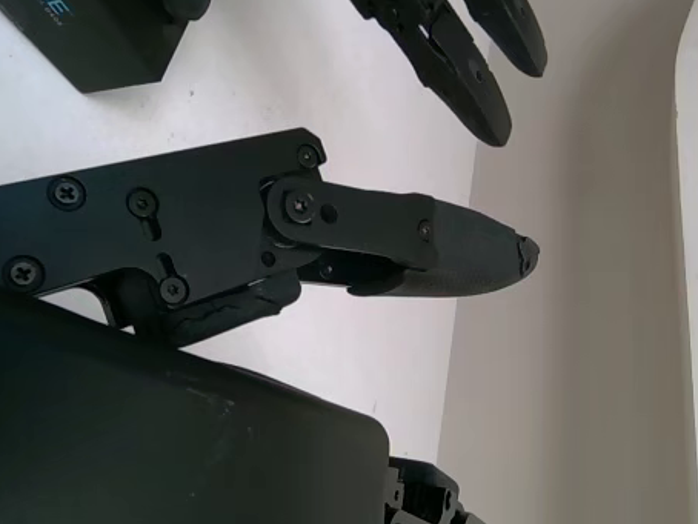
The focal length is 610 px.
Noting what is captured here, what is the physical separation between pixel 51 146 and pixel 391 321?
1.169 feet

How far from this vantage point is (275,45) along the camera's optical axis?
36.6 cm

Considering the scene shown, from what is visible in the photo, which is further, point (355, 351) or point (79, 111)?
point (355, 351)

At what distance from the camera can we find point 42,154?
0.224 m

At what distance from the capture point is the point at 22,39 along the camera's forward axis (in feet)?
0.709

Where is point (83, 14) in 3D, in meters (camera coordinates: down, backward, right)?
(-0.080, -0.195, -0.086)

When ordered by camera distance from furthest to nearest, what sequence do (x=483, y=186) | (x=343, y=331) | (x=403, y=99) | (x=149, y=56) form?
(x=483, y=186), (x=403, y=99), (x=343, y=331), (x=149, y=56)

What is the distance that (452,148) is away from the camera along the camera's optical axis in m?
0.698

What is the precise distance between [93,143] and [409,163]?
1.204 ft

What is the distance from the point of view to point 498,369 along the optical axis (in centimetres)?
68.2

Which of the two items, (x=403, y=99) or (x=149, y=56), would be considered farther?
(x=403, y=99)

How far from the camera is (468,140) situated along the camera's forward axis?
760mm

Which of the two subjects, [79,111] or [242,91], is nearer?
[79,111]

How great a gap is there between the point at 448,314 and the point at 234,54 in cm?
44.4

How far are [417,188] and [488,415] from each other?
266mm

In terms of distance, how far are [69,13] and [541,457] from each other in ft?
1.952

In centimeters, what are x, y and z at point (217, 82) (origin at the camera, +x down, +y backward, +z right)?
(-9.4, -31.6, -6.9)

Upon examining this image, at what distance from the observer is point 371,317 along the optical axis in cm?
49.6

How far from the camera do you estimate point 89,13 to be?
0.196 m

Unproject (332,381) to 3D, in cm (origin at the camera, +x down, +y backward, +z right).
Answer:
(8.7, -43.7, -1.2)

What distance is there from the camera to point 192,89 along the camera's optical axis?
0.299 meters

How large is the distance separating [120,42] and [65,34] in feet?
0.060

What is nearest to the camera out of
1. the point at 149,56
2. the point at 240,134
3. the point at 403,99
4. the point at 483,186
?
the point at 149,56
